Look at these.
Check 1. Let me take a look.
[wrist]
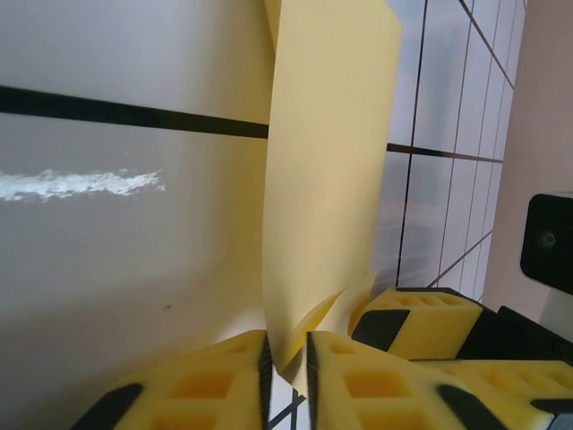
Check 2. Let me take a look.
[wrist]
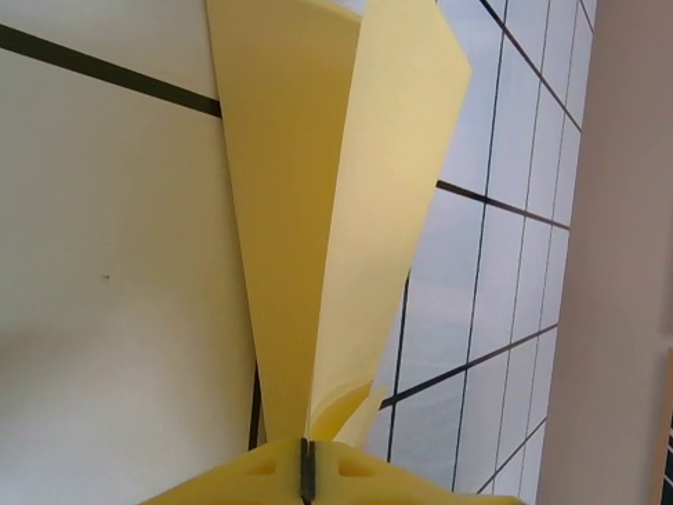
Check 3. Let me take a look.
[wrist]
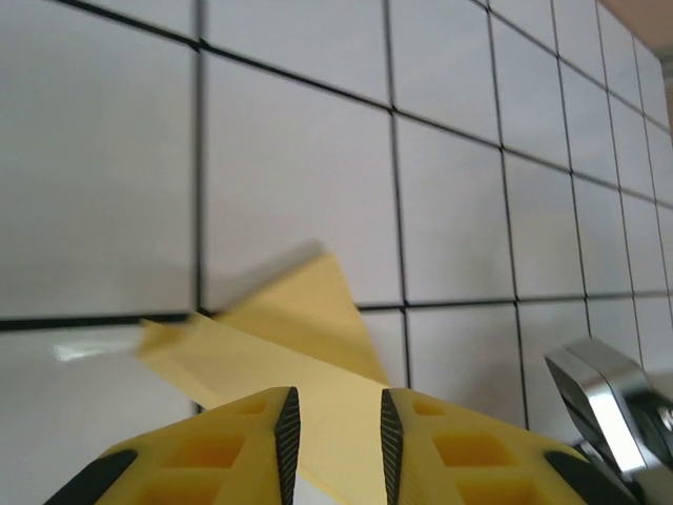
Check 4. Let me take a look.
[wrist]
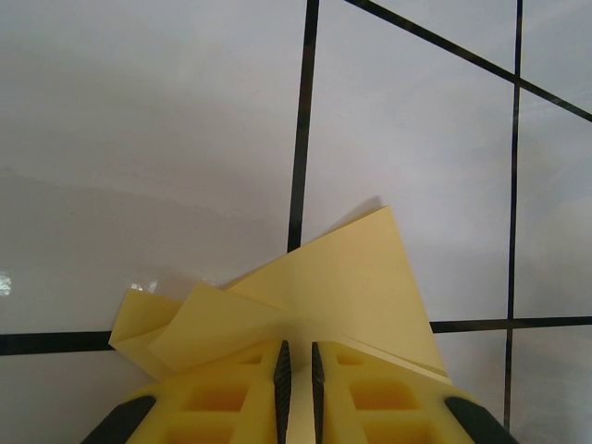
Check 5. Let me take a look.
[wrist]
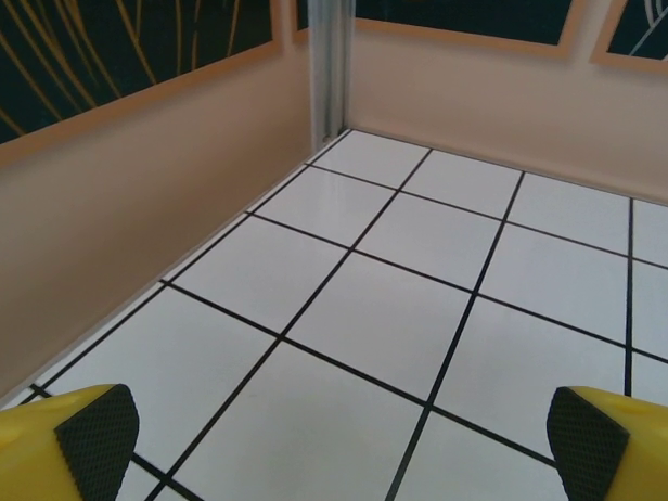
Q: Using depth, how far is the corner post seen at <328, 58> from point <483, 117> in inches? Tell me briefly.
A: roughly 7.4 inches
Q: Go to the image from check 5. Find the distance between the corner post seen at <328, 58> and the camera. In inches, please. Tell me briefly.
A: About 19.2 inches.
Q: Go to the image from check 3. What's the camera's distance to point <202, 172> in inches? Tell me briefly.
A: Roughly 5.9 inches from the viewpoint.
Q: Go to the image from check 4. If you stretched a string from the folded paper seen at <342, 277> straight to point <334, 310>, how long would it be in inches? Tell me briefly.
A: I get 0.4 inches.
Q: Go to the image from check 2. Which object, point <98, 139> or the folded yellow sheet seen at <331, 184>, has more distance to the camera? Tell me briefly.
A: Farther: the folded yellow sheet seen at <331, 184>
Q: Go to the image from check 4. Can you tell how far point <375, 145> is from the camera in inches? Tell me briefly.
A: Roughly 4.5 inches.
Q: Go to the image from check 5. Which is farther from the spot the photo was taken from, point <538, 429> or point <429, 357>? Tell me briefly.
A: Point <429, 357>, by depth.
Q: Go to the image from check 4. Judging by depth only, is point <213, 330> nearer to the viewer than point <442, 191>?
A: Yes.
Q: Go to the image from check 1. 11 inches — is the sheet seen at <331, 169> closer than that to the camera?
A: Yes.
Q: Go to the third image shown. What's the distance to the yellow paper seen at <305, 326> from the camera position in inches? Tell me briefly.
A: It's 6.5 inches away.
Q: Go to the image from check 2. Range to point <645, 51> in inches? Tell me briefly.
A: Around 24.4 inches.
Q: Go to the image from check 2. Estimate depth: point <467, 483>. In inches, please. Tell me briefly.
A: I'd say 14.3 inches.
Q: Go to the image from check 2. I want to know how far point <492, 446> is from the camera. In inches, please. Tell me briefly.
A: The depth is 15.9 inches.
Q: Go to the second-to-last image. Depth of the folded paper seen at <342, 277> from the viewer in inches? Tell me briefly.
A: I'd say 4.0 inches.
